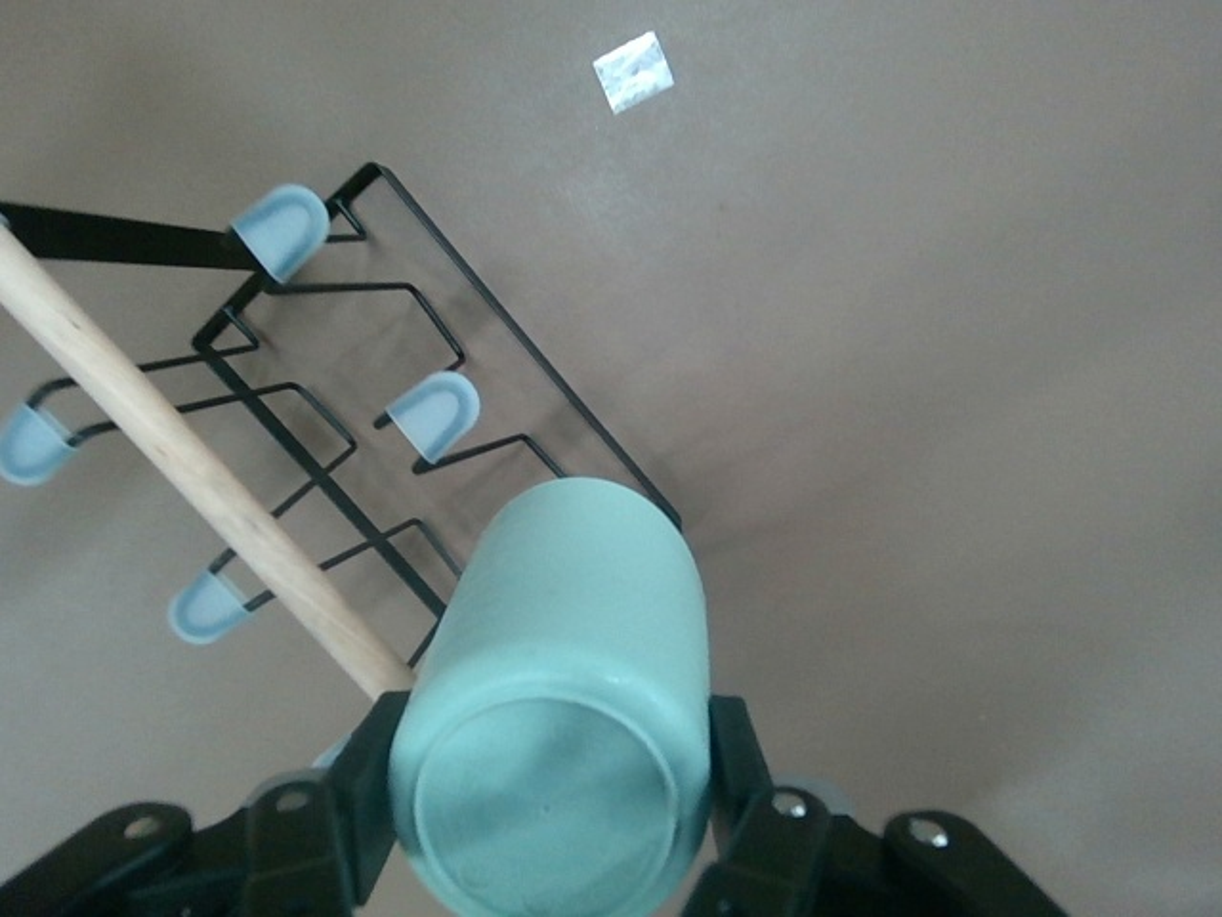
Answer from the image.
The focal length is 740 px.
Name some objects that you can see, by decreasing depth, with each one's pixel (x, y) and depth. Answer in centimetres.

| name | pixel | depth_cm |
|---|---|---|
| black metal cup rack | [226, 337] | 36.6 |
| silver square sticker | [638, 69] | 32.4 |

